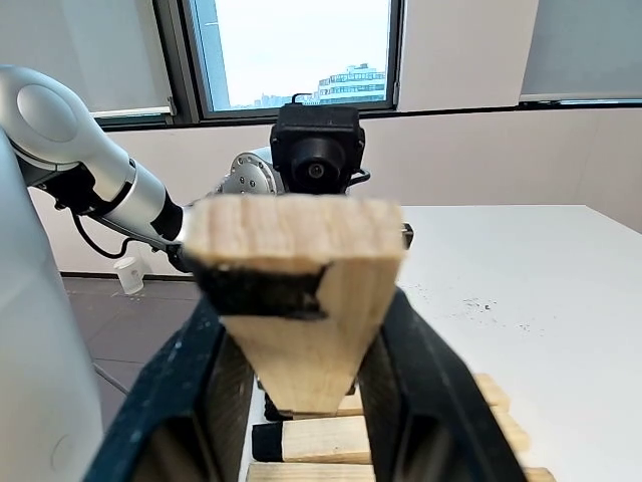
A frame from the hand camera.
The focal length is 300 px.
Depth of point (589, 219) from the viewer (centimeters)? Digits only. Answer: 69.3
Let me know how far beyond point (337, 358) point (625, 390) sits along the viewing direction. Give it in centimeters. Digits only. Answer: 23.6
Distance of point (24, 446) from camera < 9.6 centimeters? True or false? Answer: False
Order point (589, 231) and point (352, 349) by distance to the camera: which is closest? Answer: point (352, 349)
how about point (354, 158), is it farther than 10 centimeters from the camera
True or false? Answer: True
